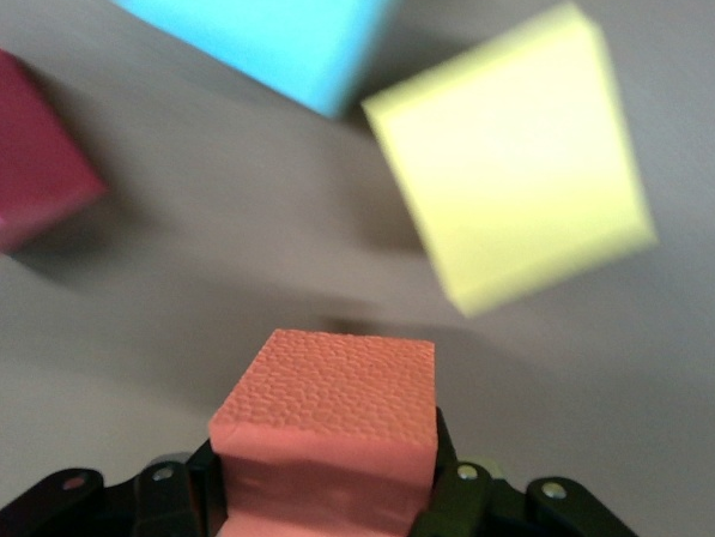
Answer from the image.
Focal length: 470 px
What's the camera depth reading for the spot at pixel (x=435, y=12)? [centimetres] ~16.8 cm
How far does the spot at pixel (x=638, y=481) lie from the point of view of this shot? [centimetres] ~23.3 cm
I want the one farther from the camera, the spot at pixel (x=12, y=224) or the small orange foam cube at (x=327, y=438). the spot at pixel (x=12, y=224)
